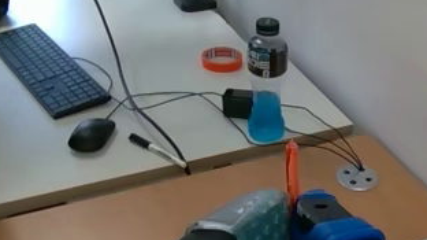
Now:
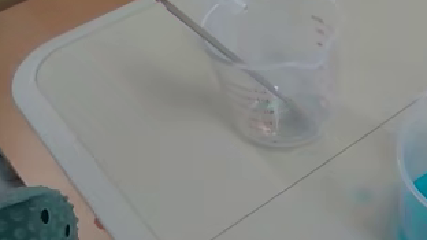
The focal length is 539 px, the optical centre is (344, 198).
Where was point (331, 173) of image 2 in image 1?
out of view
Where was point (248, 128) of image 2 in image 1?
out of view
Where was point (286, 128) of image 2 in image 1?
out of view
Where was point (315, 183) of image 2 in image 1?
out of view
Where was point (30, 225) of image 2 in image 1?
on the gripper
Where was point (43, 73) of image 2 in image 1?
out of view
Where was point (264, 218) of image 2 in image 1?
out of view
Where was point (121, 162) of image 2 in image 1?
out of view
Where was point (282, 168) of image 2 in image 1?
out of view
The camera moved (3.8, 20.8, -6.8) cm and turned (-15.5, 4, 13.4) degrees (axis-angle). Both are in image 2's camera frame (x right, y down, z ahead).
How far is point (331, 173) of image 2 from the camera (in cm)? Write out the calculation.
Same point in image 1: out of view, so can't triangulate
Depth by eye ≈ 38.0 cm
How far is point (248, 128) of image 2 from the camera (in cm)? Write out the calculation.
Same point in image 1: out of view, so can't triangulate
Depth by eye ≈ 38.8 cm
